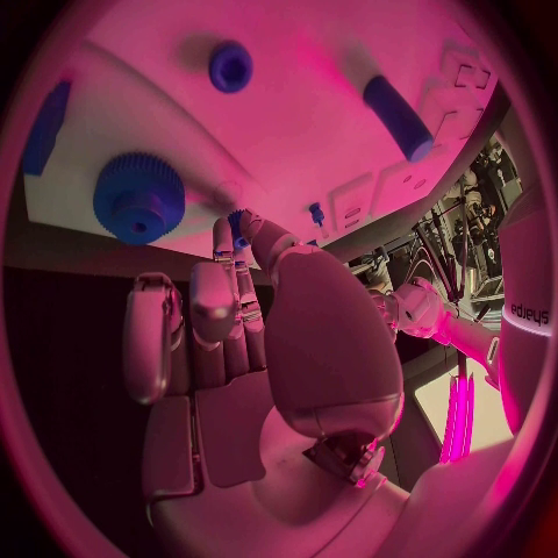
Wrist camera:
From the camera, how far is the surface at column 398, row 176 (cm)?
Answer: Looking through the camera, the surface at column 398, row 176 is about 13.4 cm away.
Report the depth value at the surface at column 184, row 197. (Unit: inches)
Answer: The distance from the camera to the surface at column 184, row 197 is 3.4 in.
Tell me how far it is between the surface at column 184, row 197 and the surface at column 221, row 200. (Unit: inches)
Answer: Measured in 3D, the distance from the surface at column 184, row 197 to the surface at column 221, row 200 is 1.4 in.
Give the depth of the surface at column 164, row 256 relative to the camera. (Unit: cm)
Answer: The camera sees the surface at column 164, row 256 at a depth of 15.5 cm.
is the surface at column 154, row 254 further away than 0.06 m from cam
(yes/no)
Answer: Yes.
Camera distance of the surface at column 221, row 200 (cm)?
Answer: The surface at column 221, row 200 is at a depth of 11.7 cm.
